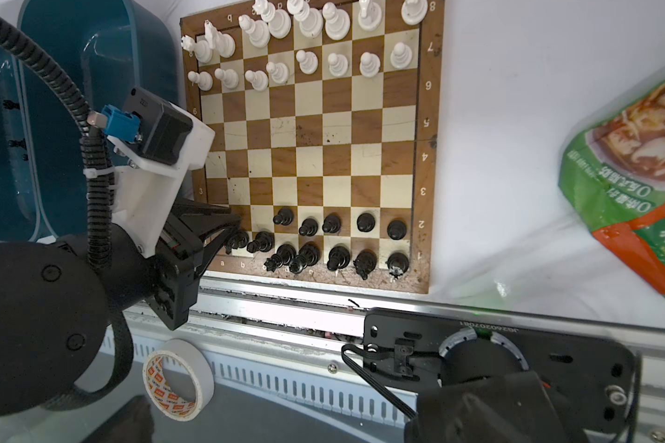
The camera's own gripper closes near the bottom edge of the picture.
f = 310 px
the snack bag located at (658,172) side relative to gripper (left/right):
right
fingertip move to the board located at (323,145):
right: 22 mm; up: 31 mm; forward: 218 mm
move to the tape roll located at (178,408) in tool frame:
left: 158 mm; down: 282 mm; forward: 208 mm
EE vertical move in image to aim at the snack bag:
up
